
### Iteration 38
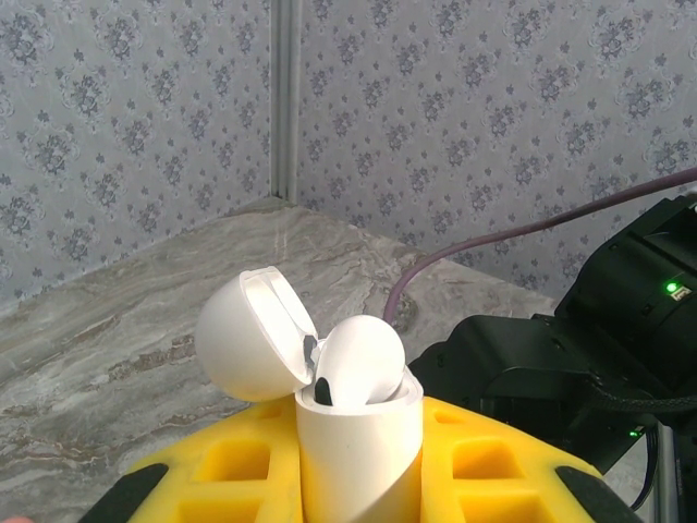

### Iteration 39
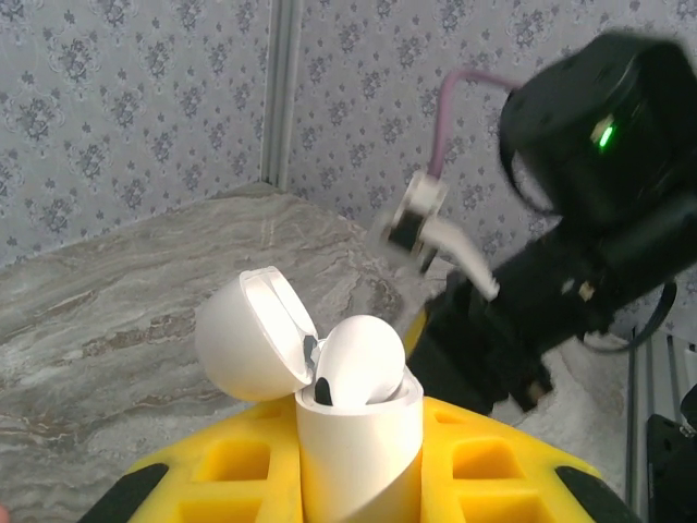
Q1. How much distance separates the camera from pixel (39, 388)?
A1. 389 mm.

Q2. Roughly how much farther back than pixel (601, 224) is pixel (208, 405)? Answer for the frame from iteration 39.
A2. 224 mm.

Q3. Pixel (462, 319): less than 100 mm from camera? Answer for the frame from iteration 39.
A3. No.

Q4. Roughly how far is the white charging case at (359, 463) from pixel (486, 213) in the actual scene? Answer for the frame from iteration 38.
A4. 726 mm.

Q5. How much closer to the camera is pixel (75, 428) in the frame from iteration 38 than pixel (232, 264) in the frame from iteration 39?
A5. 219 mm.

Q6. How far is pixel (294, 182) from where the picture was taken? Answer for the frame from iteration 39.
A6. 922 mm.

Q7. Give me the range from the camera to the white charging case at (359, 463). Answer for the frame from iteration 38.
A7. 62 mm.

